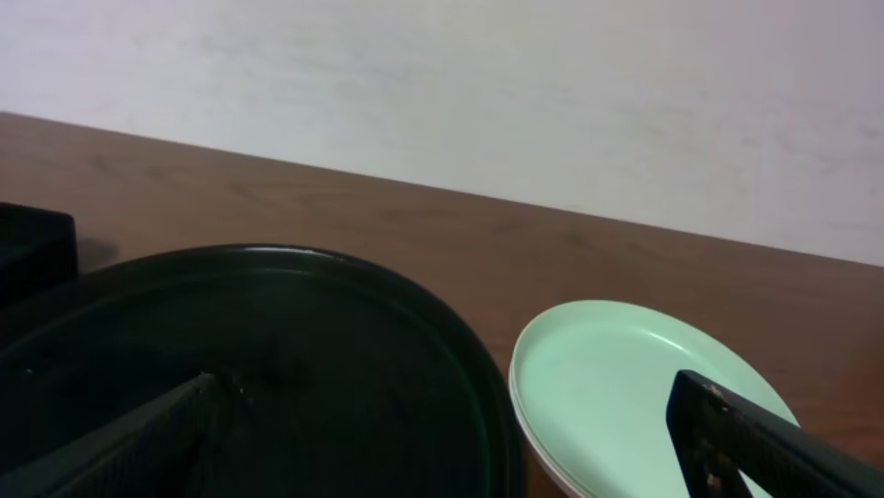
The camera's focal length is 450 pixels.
Which way should I jog the tool to line it up with the top plate at (627, 388), left or right? -> right
how far forward must the claw go to be level with the top plate at (627, 388)
No need to be exact. -> roughly 179 millimetres
